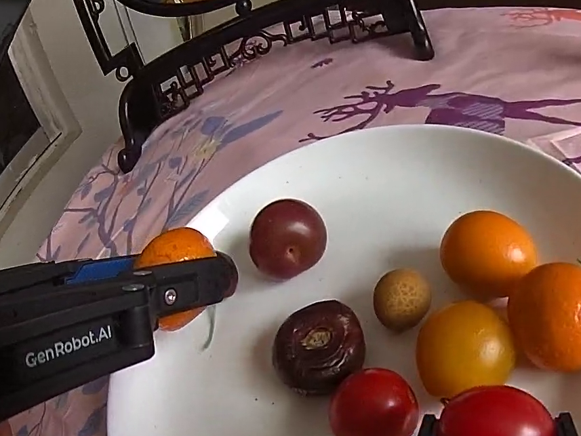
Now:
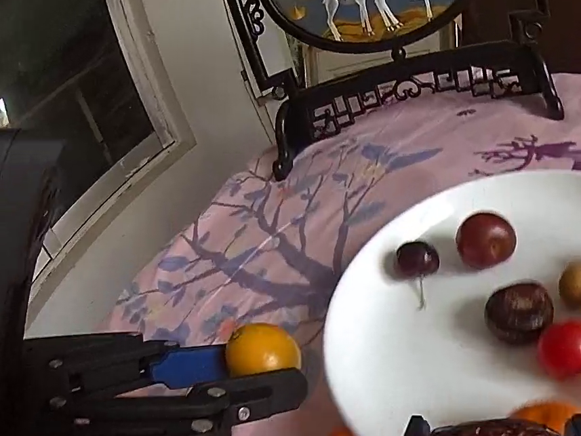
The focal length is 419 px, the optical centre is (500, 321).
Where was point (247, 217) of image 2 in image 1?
[91, 223]
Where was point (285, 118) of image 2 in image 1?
[128, 101]
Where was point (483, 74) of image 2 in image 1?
[341, 16]
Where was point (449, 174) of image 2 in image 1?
[279, 143]
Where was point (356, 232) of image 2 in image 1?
hidden
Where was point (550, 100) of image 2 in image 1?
[418, 38]
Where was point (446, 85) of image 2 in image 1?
[299, 35]
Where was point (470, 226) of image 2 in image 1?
[262, 224]
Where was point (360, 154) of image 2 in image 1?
[199, 130]
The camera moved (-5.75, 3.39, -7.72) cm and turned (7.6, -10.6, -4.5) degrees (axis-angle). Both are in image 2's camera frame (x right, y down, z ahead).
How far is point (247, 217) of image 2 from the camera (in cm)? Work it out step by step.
Match in image 1: (91, 223)
Lens distortion: too large to triangulate
Depth by eye ≈ 43.6 cm
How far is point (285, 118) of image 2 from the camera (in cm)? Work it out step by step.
Match in image 1: (128, 101)
Lens distortion: too large to triangulate
Depth by eye ≈ 46.8 cm
